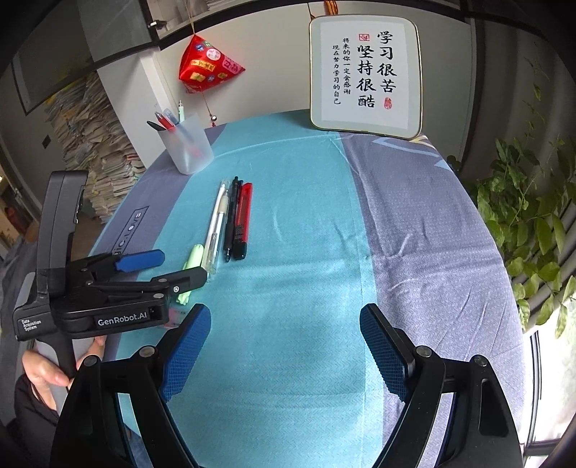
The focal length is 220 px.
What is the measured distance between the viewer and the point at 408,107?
26.3cm

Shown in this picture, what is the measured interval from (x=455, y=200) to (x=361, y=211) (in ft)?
0.404

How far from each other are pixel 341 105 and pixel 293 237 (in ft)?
0.866

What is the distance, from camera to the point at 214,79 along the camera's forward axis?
483 millimetres

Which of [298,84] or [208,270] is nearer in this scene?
[208,270]

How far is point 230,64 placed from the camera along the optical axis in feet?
1.541

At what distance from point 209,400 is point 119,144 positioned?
115.8 cm

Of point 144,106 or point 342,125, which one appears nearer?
point 342,125

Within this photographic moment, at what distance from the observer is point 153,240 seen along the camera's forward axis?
0.256m

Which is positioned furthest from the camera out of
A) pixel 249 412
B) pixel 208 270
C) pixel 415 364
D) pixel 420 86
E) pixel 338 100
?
pixel 338 100

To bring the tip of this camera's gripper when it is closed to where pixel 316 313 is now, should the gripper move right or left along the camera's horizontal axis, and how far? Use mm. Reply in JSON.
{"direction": "right", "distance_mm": 22}

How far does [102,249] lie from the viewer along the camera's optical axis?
277 mm

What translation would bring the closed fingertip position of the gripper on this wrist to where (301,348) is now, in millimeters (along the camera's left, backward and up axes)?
(-10, -19, -37)

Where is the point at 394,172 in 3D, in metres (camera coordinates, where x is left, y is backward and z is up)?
(-0.137, -0.247, 0.093)

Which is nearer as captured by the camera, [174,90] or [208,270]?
[208,270]

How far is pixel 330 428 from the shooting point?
107mm

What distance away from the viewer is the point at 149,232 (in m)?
0.269

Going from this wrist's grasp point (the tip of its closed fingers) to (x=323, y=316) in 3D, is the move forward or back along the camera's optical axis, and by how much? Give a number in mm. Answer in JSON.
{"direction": "forward", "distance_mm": 30}

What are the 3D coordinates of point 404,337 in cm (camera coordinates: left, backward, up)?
(-5.0, -7.9, -3.9)

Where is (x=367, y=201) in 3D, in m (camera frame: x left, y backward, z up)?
(-0.087, -0.224, 0.047)

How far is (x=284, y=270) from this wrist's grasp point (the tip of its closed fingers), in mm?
64

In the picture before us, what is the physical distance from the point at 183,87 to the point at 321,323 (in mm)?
824

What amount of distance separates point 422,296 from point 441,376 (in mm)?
111

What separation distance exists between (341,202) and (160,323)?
8.02 inches

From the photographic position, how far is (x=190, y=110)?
2.105ft

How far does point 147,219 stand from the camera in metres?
0.291

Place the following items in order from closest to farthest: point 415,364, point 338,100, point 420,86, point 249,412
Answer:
point 415,364, point 249,412, point 420,86, point 338,100
